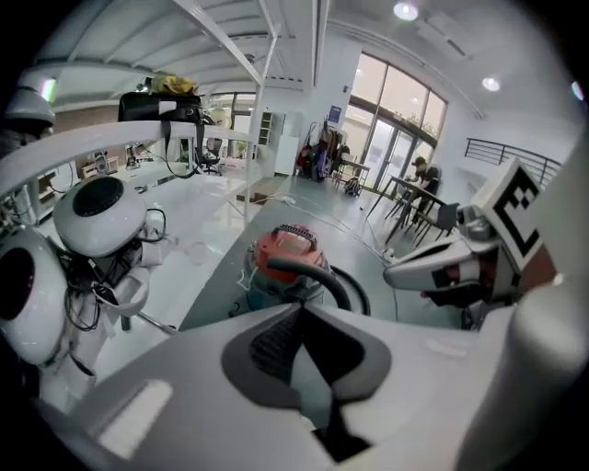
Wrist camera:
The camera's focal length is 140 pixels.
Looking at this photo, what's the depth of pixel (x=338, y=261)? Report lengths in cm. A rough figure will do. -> 105 cm or so.
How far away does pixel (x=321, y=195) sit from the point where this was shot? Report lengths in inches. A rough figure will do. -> 98 in from the camera.
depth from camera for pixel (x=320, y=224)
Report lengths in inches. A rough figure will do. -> About 60 in.
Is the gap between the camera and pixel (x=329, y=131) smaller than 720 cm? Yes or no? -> yes
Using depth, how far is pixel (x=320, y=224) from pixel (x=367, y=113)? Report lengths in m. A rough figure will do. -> Somewhere around 4.01 m.
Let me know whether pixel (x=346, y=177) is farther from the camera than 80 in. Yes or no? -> yes
